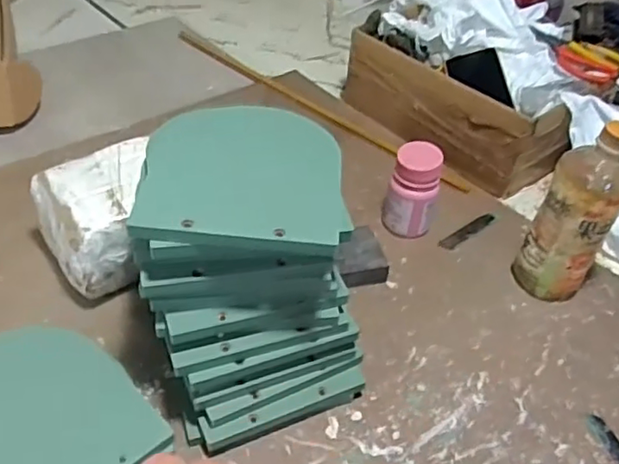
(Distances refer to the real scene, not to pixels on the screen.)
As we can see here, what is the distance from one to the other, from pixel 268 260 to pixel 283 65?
68.7 cm

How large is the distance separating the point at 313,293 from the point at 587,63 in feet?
2.088

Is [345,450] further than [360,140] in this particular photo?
No

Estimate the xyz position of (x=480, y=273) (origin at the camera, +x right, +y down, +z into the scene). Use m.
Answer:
(0.198, 0.049, 0.713)

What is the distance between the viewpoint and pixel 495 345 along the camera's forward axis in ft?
2.061

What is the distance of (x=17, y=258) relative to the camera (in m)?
0.658

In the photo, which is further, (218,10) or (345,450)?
(218,10)

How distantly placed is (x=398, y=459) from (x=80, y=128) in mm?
641

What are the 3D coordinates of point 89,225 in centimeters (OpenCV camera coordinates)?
(-20.4, -0.6, 57.0)

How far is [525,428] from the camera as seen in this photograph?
557 mm

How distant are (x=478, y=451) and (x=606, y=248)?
374 millimetres

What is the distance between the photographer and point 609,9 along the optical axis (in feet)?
4.398

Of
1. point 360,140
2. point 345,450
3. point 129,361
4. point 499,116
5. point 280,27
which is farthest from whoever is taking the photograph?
point 280,27

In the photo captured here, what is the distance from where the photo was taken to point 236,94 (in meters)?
0.970

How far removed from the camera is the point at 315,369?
0.540 m

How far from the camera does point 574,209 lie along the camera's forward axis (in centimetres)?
59.7

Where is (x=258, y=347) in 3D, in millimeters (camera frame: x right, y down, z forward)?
(-42, 94, 504)

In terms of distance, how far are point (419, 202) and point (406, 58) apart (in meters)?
0.269

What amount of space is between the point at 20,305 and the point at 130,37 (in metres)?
0.608

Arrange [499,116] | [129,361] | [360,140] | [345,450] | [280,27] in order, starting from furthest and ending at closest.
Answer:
[280,27] > [360,140] > [499,116] > [129,361] > [345,450]

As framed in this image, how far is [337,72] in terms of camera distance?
1093mm

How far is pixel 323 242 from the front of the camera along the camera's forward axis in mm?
433

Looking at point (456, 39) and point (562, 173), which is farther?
point (456, 39)
